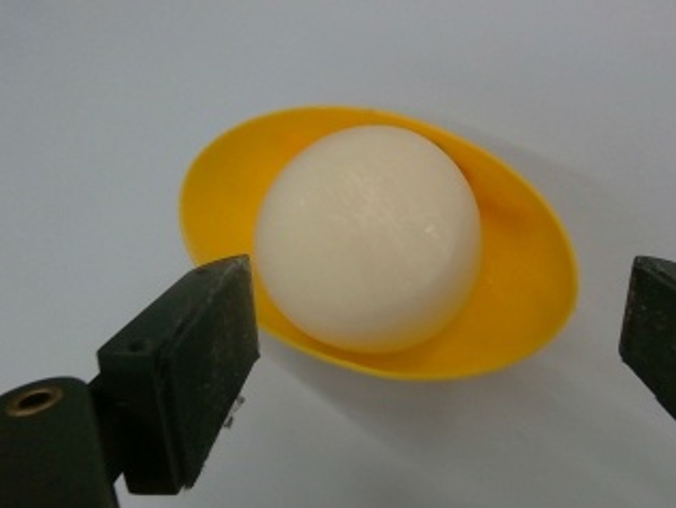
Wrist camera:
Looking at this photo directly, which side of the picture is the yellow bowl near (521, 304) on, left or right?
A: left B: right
B

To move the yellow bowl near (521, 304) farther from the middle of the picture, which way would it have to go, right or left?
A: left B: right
B

